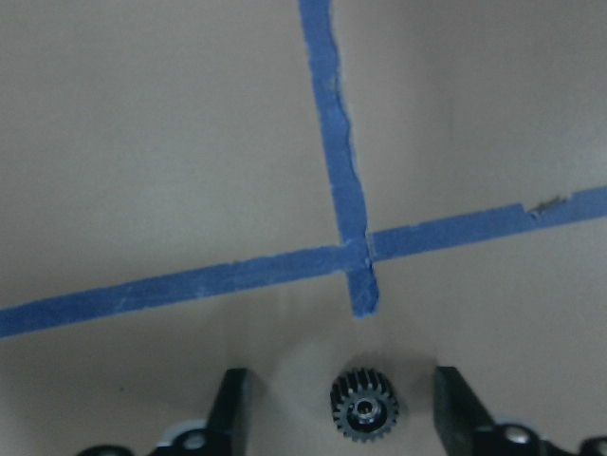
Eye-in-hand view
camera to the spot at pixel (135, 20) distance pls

5.0 inches

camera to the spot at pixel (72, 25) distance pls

5.0 inches

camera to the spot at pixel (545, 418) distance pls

6.2 inches

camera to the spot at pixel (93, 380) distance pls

5.8 inches

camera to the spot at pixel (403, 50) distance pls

5.2 inches

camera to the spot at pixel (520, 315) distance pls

5.9 inches

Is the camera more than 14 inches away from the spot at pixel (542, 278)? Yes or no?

no

